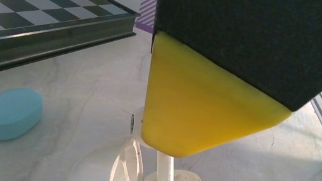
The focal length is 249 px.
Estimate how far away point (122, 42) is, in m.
0.468
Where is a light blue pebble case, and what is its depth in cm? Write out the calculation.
Position in the image: (9, 113)
Edge pixels: (1, 92), (22, 135)
Size in the image = sqrt((22 - 1)^2 + (135 - 92)^2) = 48 px
Physical size: about 4.7 cm
Depth = focal length * physical size / size in the image = 249 * 4.7 / 48 = 24.4 cm
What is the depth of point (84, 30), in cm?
38.6
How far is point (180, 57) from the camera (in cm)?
4.9
